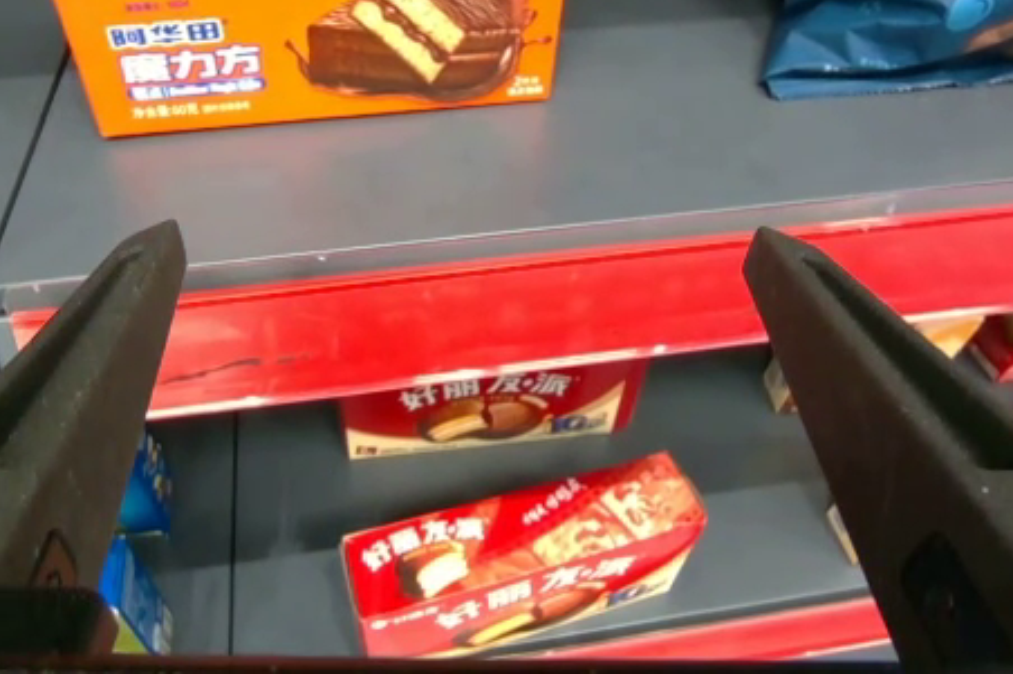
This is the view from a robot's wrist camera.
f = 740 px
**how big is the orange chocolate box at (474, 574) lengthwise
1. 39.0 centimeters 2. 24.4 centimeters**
2

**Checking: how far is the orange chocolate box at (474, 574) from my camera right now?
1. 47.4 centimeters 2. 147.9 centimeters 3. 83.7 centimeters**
1

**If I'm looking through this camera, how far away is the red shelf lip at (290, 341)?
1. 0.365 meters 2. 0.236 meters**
2

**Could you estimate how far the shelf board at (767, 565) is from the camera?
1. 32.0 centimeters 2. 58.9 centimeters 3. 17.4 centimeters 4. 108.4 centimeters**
2

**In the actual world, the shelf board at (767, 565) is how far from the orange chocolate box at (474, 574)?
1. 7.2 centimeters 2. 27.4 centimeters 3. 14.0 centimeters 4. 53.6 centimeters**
2

